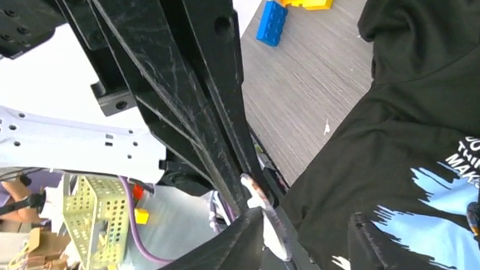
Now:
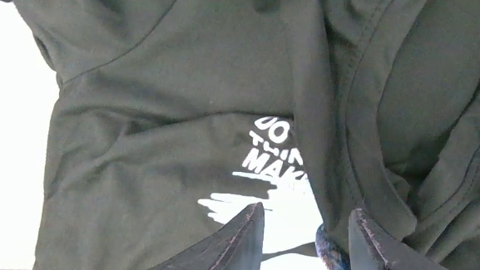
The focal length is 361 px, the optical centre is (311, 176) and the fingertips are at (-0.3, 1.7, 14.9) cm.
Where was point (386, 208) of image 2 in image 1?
out of view
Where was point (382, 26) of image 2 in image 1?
out of view
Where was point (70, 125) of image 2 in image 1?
[366, 106]
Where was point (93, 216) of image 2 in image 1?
[350, 155]
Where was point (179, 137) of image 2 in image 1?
[418, 131]
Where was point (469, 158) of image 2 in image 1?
out of view
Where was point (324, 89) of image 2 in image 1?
out of view
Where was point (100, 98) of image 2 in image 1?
[388, 98]
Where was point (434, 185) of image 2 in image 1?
out of view
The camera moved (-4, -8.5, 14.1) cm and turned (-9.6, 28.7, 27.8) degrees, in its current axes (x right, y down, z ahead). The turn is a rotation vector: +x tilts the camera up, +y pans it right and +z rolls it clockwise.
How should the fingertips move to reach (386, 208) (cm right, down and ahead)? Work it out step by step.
Same point in image 1: out of view, so can't triangulate
Depth by eye ≈ 15.5 cm
Right of the camera = (x − centre x) × depth / focal length = (386 − 311) × 15.5 / 361 = 3.2 cm
Down from the camera = (y − centre y) × depth / focal length = (208 − 176) × 15.5 / 361 = 1.4 cm
From the fingertips = (right, down, depth) − fingertips = (3.2, 1.4, 15.5) − (-0.3, 1.7, 14.9) = (3.5, -0.3, 0.6) cm
Between the fingers? maybe
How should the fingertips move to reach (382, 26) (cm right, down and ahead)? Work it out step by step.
Same point in image 1: out of view, so can't triangulate
Depth by eye ≈ 18.4 cm
Right of the camera = (x − centre x) × depth / focal length = (382 − 311) × 18.4 / 361 = 3.6 cm
Down from the camera = (y − centre y) × depth / focal length = (26 − 176) × 18.4 / 361 = -7.6 cm
From the fingertips = (right, down, depth) − fingertips = (3.6, -7.6, 18.4) − (-0.3, 1.7, 14.9) = (3.9, -9.3, 3.5) cm
Between the fingers? no
